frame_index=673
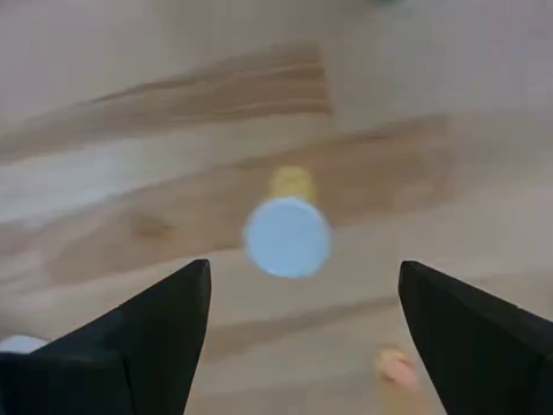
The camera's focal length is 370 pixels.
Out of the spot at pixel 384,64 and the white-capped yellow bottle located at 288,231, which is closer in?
The white-capped yellow bottle located at 288,231.
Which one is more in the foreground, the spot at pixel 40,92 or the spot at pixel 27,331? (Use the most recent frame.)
The spot at pixel 40,92.
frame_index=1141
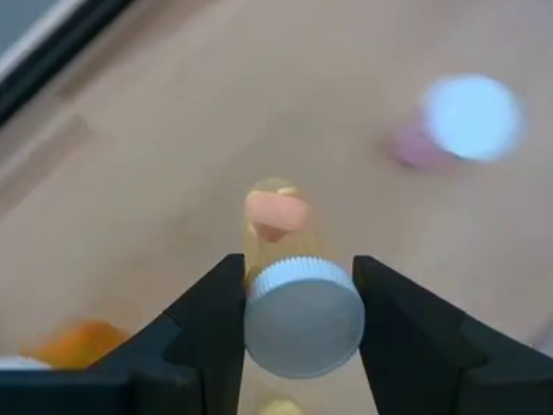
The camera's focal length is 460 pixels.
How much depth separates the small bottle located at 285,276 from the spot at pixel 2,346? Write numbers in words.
Twelve centimetres.
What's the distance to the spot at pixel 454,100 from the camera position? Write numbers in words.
Fourteen centimetres.
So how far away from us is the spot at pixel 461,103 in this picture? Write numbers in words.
Fourteen centimetres.
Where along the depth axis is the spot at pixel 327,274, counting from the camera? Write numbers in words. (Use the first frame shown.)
Nineteen centimetres.
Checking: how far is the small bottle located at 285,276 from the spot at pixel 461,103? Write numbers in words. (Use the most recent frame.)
Nine centimetres.
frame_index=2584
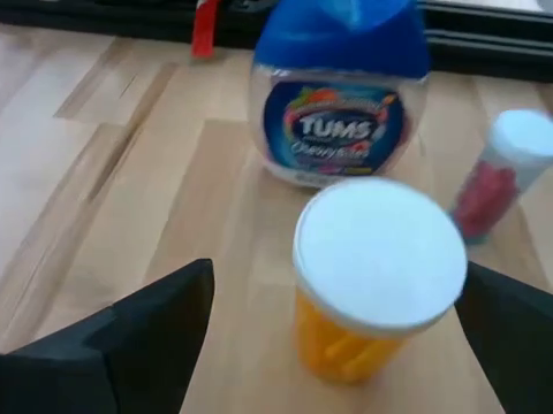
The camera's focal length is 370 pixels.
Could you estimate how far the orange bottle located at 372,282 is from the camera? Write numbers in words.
Nine centimetres.
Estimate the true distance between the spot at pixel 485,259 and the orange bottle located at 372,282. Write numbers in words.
Eleven centimetres.
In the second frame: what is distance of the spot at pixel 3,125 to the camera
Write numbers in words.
Thirty-four centimetres.
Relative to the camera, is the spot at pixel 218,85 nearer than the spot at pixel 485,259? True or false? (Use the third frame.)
False.
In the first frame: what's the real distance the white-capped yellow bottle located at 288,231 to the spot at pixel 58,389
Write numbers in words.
Eight centimetres.
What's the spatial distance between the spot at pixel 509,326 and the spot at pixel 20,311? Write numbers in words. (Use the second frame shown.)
Twenty-two centimetres.
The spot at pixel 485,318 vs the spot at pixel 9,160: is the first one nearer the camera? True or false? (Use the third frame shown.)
True.
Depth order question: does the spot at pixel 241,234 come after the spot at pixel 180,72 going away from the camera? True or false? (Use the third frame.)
False.
